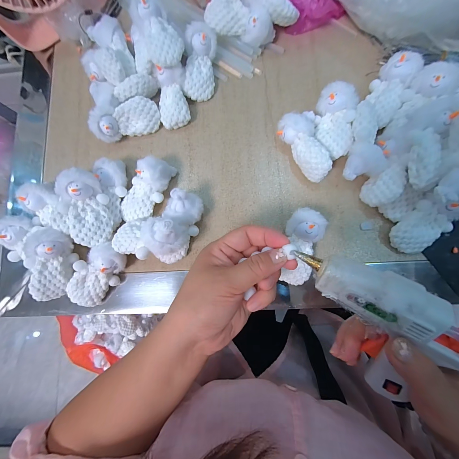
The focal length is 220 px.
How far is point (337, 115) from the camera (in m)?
0.243
